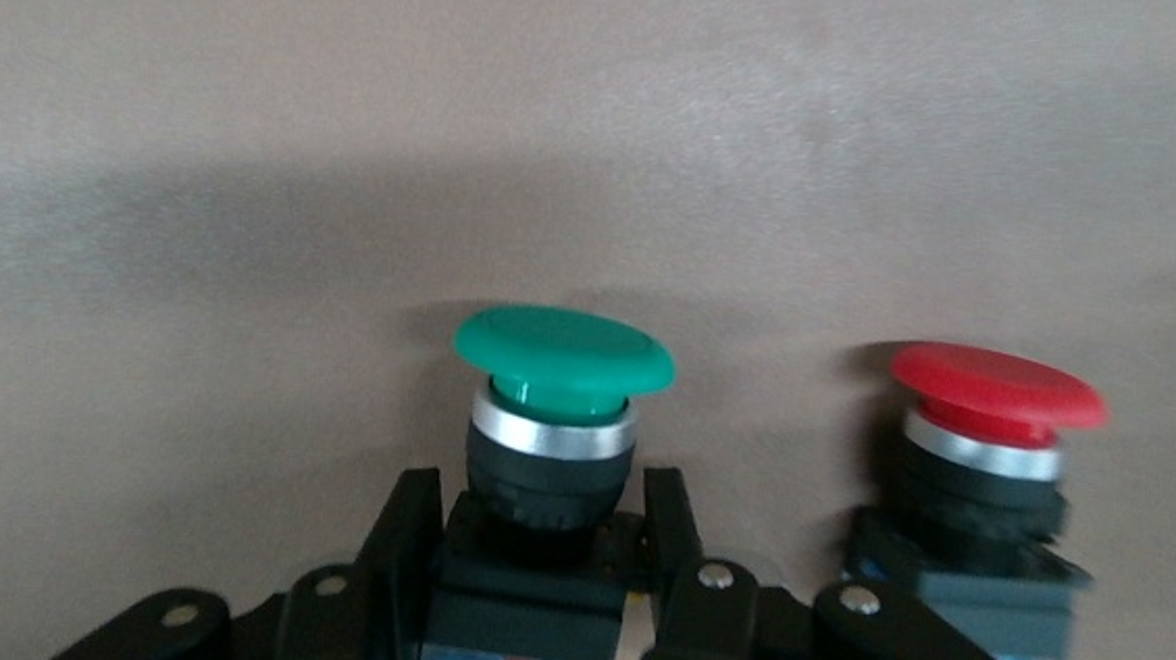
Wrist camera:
What's the end-to-end length of the green-capped button at (x=563, y=365) (cm)?
Somewhere around 3.8 centimetres.

